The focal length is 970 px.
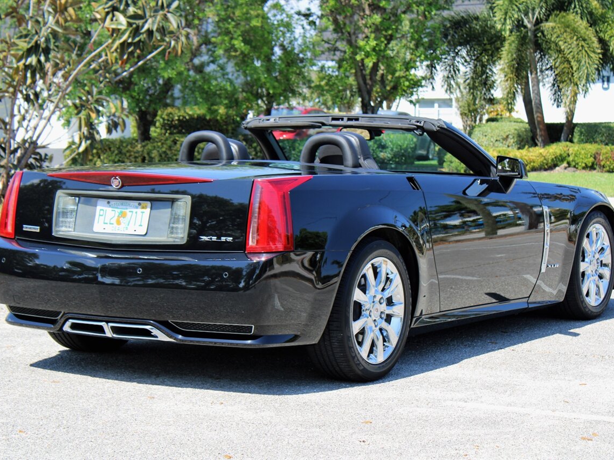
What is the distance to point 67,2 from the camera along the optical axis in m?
13.8

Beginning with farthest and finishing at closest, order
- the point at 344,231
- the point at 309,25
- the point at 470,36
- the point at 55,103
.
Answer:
the point at 470,36 > the point at 309,25 > the point at 55,103 > the point at 344,231

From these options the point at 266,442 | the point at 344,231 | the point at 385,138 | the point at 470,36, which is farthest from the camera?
the point at 470,36

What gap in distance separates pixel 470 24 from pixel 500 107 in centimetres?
1450

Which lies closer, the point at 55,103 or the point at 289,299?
the point at 289,299

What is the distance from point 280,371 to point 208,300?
95 cm

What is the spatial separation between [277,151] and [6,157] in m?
9.32

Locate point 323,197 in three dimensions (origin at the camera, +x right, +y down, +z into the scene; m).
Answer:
(0.08, -0.15, 4.70)

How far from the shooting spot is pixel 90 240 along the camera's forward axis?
479cm

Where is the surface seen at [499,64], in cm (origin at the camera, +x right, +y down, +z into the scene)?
(571, -492, 2885)

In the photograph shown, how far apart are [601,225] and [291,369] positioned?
2931mm

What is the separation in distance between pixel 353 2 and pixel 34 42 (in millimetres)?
14205

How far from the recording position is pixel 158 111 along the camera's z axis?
78.9ft

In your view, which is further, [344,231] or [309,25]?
[309,25]

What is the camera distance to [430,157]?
701 cm

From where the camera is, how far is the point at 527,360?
222 inches

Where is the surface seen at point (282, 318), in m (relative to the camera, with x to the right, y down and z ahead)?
(-0.11, 0.41, 4.51)

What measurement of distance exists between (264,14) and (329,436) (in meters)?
18.9

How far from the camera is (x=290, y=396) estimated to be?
4.69 metres

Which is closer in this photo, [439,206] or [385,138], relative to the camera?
[439,206]

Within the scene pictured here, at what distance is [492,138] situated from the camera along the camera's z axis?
95.9ft

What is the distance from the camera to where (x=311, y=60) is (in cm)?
2375

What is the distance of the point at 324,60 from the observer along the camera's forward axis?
2826cm
